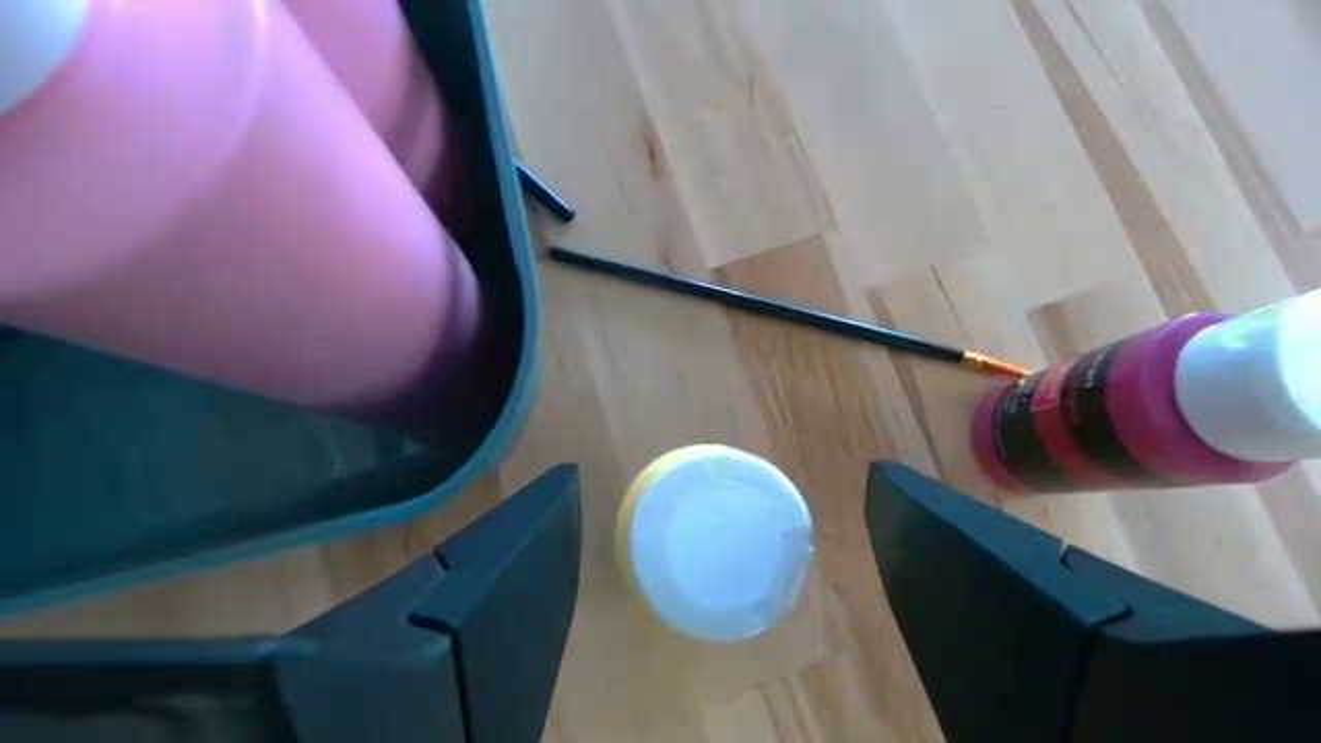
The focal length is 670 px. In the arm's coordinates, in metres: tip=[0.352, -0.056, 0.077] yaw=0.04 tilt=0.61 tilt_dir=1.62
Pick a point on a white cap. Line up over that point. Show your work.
White cap: pixel (1249, 362)
Spot straight below the gripper: (738, 485)
Gap right in the image ≈ 0.084 m
Gap up in the image ≈ 0.020 m
Image right, in the arm's axes = (cos(yaw), sin(yaw)) = (cos(0.04), sin(0.04)) = (0.999, 0.040)
Image up, in the arm's axes = (-sin(yaw), cos(yaw)) = (-0.040, 0.999)
Move = gap right × image right + gap up × image up = 0.084 × (0.999, 0.040) + 0.020 × (-0.040, 0.999) = (0.083, 0.023) m
Goal = tip + move = (0.352, -0.056) + (0.083, 0.023) = (0.435, -0.033) m
Length of the move = √(0.083² + 0.023²) = 0.086 m
Lined up to begin with (within 0.02 m)? 0.086 ≥ 0.02, so no
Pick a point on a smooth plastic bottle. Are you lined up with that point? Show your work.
Smooth plastic bottle: pixel (1185, 405)
Spot straight below the gripper: (738, 485)
Gap right in the image ≈ 0.083 m
Gap up in the image ≈ 0.016 m
Image right, in the arm's axes = (cos(yaw), sin(yaw)) = (cos(0.04), sin(0.04)) = (0.999, 0.040)
Image up, in the arm's axes = (-sin(yaw), cos(yaw)) = (-0.040, 0.999)
Move = gap right × image right + gap up × image up = 0.083 × (0.999, 0.040) + 0.016 × (-0.040, 0.999) = (0.082, 0.019) m
Goal = tip + move = (0.352, -0.056) + (0.082, 0.019) = (0.434, -0.037) m
Length of the move = √(0.082² + 0.019²) = 0.084 m
Lined up (within 0.02 m)? 0.084 ≥ 0.02, so no
